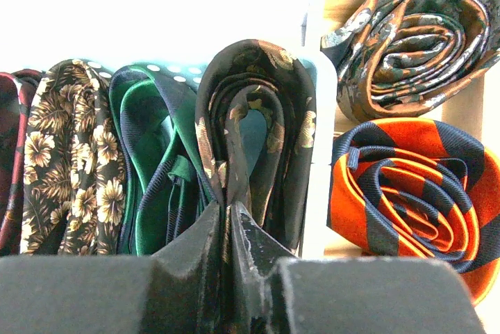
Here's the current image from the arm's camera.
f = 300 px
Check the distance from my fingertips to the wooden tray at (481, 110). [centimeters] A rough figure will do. Measured at the fingertips, my distance to the wooden tray at (481, 110) is 18 centimeters.
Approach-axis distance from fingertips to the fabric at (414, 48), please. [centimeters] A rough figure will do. Along the tool axis, the fabric at (414, 48) sits beyond the tool tip by 12 centimeters.
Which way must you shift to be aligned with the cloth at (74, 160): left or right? For alignment with the cloth at (74, 160), the direction of travel is left.
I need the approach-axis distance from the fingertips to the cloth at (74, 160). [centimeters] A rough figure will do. Projected onto the approach axis, the distance from the fingertips to the cloth at (74, 160) comes to 7 centimeters.
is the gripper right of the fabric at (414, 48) nope
